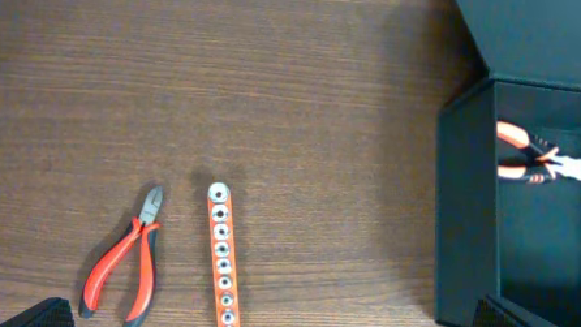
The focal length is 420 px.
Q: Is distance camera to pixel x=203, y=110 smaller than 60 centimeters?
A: yes
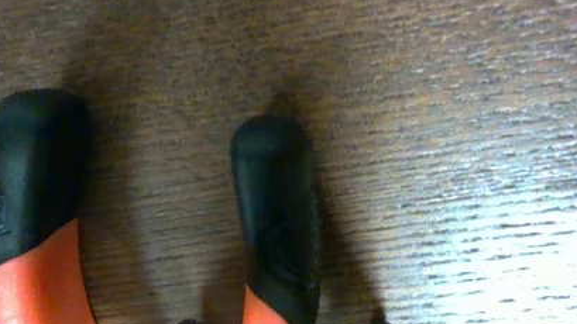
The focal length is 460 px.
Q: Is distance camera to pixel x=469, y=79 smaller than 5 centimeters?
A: no
